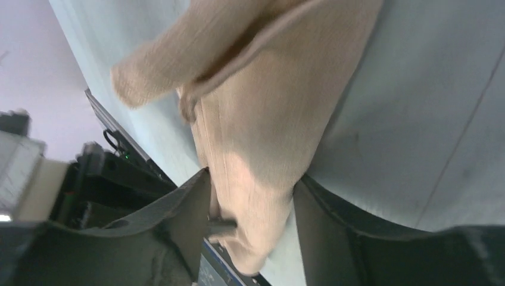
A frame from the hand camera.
forward reach from fingertips to the cloth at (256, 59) - 1.0 cm
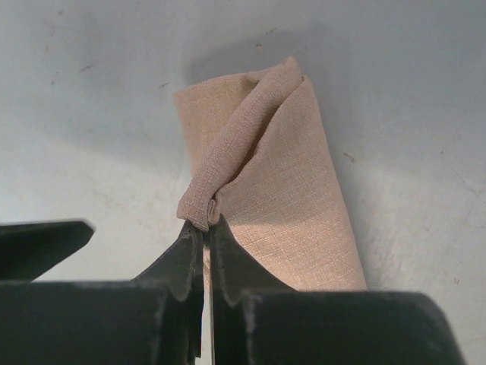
forward reach from fingertips to the beige-tan napkin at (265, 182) - 1.9 cm
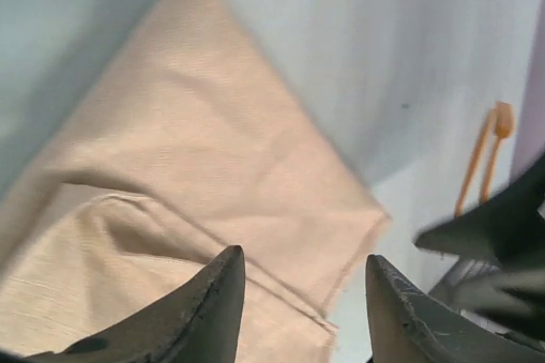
forward reach from fingertips to the beige-tan napkin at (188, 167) - 6.9 cm
